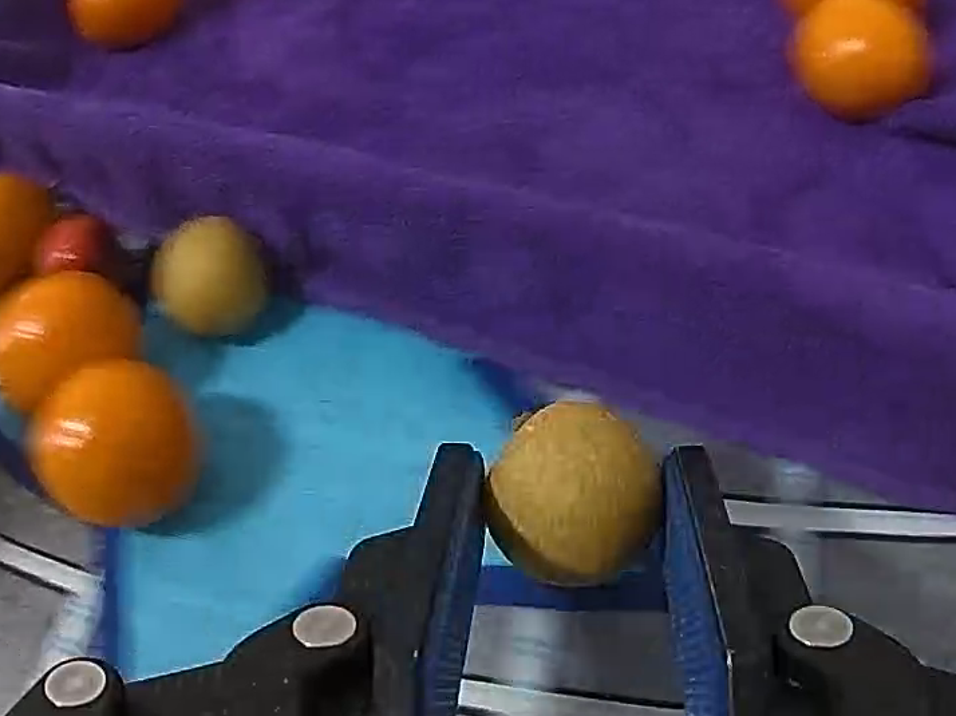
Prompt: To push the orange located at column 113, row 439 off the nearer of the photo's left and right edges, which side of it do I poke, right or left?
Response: right

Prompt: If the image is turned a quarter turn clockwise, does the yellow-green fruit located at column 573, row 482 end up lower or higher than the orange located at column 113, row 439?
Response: lower

